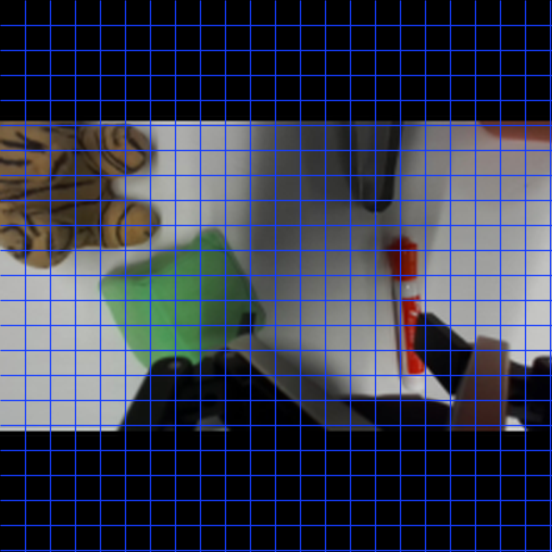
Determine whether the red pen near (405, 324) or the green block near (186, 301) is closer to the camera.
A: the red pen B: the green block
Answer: B: the green block
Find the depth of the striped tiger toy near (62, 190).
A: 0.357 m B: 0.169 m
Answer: B: 0.169 m
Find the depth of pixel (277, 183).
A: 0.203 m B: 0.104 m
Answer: A: 0.203 m
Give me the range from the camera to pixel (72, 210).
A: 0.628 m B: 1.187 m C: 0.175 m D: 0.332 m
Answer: C: 0.175 m
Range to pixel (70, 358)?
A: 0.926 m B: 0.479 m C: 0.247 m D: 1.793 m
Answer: C: 0.247 m
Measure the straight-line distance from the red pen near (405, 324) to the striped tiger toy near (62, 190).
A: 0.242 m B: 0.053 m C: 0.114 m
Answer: A: 0.242 m
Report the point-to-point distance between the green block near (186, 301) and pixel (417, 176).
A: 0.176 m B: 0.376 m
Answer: A: 0.176 m
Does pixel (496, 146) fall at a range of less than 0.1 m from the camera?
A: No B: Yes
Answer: A: No
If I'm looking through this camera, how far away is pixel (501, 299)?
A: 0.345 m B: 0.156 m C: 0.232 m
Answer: C: 0.232 m
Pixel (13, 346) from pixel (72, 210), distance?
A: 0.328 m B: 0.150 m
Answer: B: 0.150 m
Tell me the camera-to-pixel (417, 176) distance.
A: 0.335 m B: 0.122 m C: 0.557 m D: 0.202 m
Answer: D: 0.202 m
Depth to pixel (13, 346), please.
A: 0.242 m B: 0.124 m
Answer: A: 0.242 m
